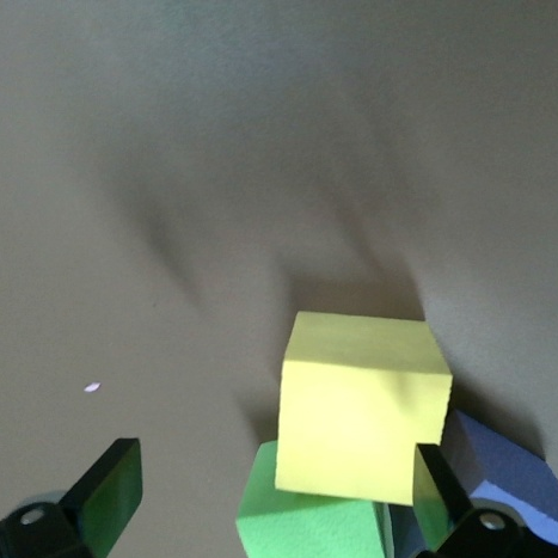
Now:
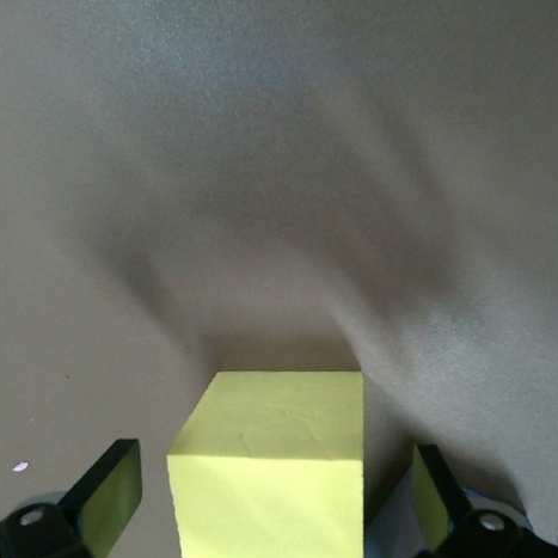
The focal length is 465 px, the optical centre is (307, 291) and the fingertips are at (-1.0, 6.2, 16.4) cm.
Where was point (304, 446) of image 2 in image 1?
[400, 363]
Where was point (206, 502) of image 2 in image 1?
[311, 405]
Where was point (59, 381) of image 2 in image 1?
[147, 308]
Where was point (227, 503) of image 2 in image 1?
[330, 407]
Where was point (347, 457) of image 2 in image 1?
[438, 372]
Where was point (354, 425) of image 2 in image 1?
[434, 354]
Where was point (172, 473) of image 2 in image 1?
[286, 377]
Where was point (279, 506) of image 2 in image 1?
[374, 411]
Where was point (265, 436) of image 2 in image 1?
[364, 355]
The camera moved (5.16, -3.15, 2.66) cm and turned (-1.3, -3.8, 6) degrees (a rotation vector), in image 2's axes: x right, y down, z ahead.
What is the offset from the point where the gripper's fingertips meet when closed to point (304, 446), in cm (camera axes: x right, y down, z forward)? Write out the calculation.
Same point in image 1: (400, 363)
Lens distortion: small
With the camera's turn undone = (400, 363) rotated by (1.3, 3.8, -6) degrees = (439, 341)
Parallax in x = 439 − 304 = 135 px
Pixels from centre = 439 − 307 = 132 px
Depth = (focal length × move right − pixels from centre × move ahead) / parallax = (465 × 5.16 − 132 × 2.66) / 135 = (2399.4 − 351.12) / 135 = 2048.28 / 135 = 15.2 cm
Right of the camera = (x − centre x) × depth / focal length = (304 − 307) × 15.2 / 465 = -0.1 cm
Down from the camera = (y − centre y) × depth / focal length = (446 − 291) × 15.2 / 465 = 5.1 cm
From the fingertips = (right, down, depth) − fingertips = (-0.1, 5.1, 15.2) − (-1.0, 6.2, 16.4) = (0.9, -1.1, -1.2) cm
Between the fingers? maybe
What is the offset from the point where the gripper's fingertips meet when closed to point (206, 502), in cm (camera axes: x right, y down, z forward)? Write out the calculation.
Same point in image 1: (311, 405)
Lens distortion: small
With the camera's turn undone = (311, 405) rotated by (1.3, 3.8, -6) degrees = (353, 392)
Parallax in x = 353 − 206 = 147 px
Pixels from centre = 353 − 307 = 46 px
Depth = (focal length × move right − pixels from centre × move ahead) / parallax = (465 × 5.16 − 46 × 2.66) / 147 = (2399.4 − 122.36) / 147 = 2277.04 / 147 = 15.5 cm
Right of the camera = (x − centre x) × depth / focal length = (206 − 307) × 15.5 / 465 = -3.4 cm
Down from the camera = (y − centre y) × depth / focal length = (502 − 291) × 15.5 / 465 = 7.0 cm
From the fingertips = (right, down, depth) − fingertips = (-3.4, 7.0, 15.5) − (-1.0, 6.2, 16.4) = (-2.4, 0.8, -0.9) cm
Between the fingers? maybe
